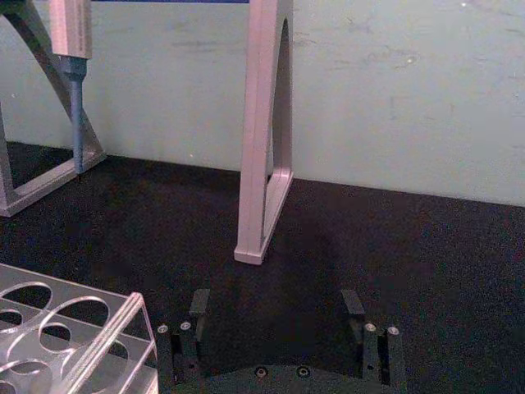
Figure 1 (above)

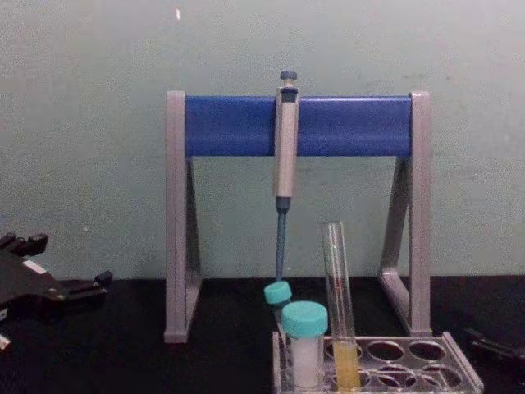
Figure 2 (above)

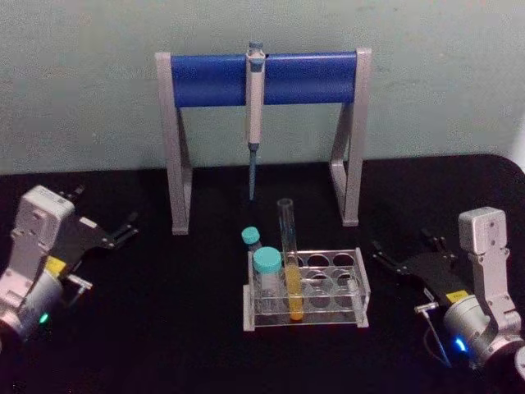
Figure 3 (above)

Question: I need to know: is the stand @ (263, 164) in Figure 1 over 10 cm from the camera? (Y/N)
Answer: Y

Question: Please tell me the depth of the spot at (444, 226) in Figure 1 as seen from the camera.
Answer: 33.7 cm

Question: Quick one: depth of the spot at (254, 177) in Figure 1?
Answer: 26.4 cm

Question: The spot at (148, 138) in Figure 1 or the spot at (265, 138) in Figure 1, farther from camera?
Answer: the spot at (148, 138) in Figure 1

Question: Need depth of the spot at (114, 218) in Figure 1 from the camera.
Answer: 34.5 cm

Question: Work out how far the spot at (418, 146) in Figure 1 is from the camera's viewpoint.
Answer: 37.4 cm

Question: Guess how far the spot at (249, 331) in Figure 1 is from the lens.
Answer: 22.8 cm

